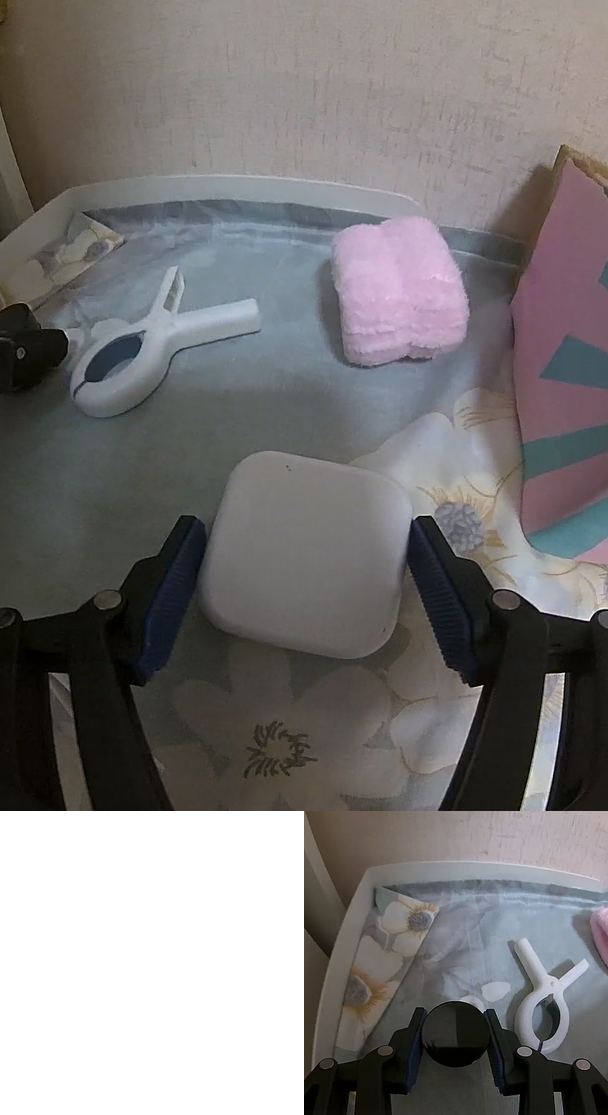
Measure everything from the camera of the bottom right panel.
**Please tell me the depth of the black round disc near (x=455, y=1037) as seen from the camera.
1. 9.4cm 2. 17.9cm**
1

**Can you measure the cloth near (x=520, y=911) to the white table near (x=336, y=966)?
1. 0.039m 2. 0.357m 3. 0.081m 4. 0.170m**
4

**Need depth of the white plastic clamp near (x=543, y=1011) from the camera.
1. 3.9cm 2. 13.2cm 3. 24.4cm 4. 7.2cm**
2

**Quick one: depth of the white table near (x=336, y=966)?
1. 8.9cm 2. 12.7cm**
2

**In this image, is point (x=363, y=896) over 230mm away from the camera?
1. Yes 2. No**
2

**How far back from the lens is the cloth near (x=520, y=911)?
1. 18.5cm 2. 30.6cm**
1

